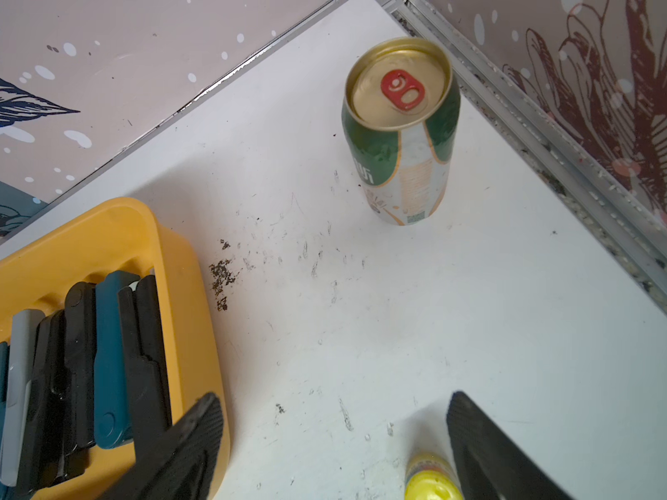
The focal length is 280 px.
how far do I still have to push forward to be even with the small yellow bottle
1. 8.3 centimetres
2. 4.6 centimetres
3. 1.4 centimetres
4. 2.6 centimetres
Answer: 4. 2.6 centimetres
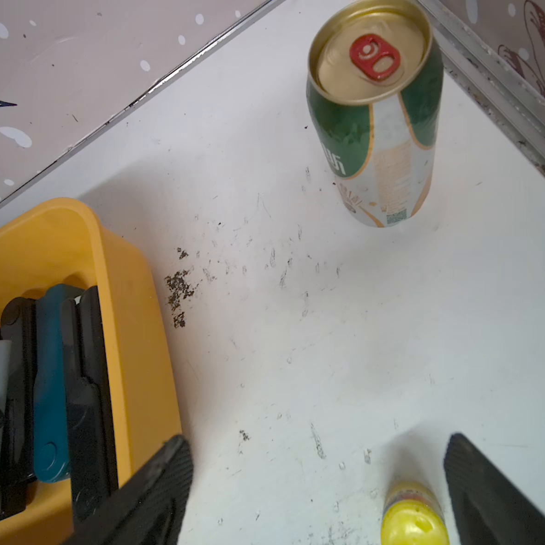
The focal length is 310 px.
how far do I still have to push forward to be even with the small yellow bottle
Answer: 2.3 centimetres
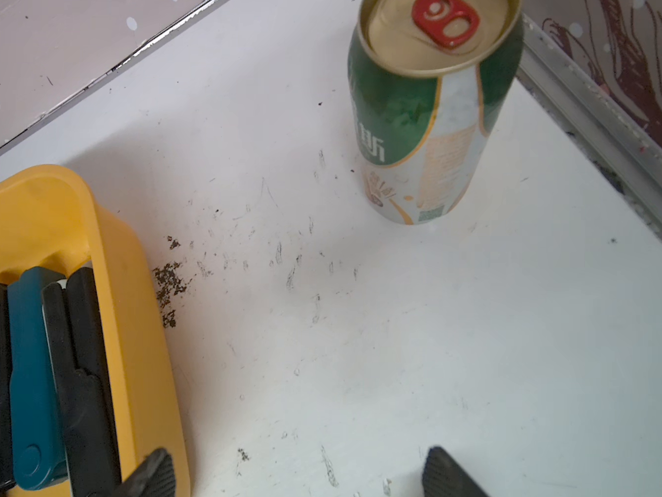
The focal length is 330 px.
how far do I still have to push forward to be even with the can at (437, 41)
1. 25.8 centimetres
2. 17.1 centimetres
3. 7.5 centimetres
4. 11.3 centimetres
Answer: 3. 7.5 centimetres
